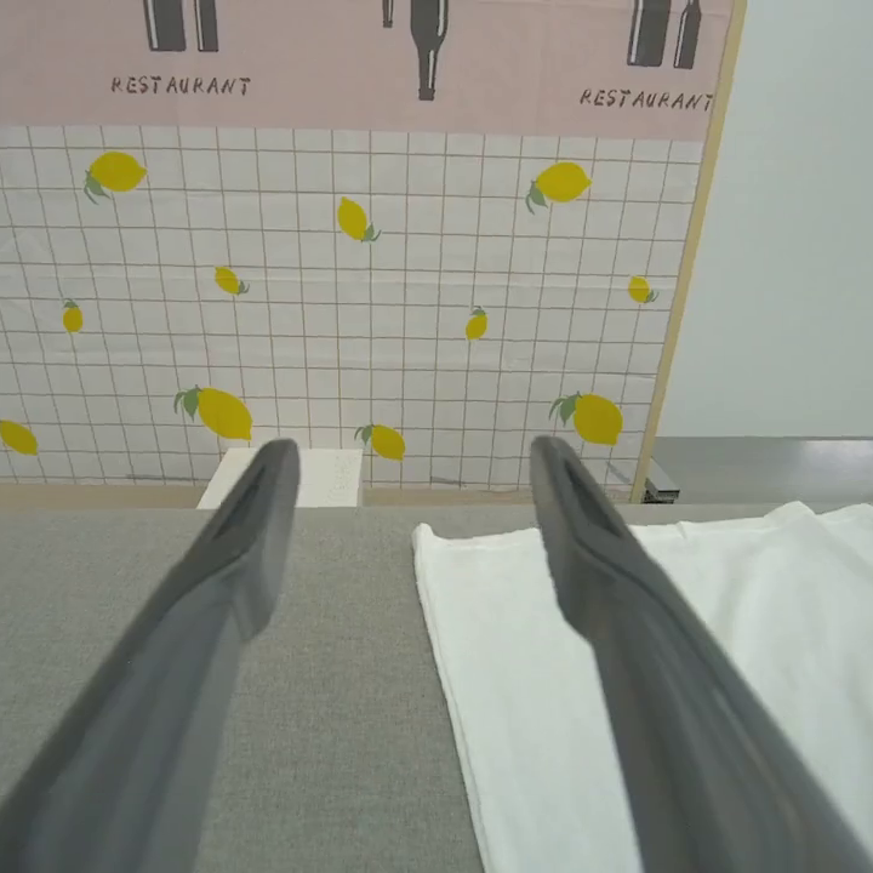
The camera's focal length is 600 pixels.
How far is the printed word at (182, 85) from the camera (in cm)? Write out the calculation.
Actual size ≈ 17.4 cm
Opposite edges: (110, 84), (249, 86)
Apparent size = √((249 − 110)² + (86 − 84)²) = 139 px
Distance from the camera = focal length × actual size / apparent size = 600 × 17.4 / 139 = 75.1 cm
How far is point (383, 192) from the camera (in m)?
0.799
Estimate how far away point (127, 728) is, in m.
0.062
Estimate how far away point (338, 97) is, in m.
0.749
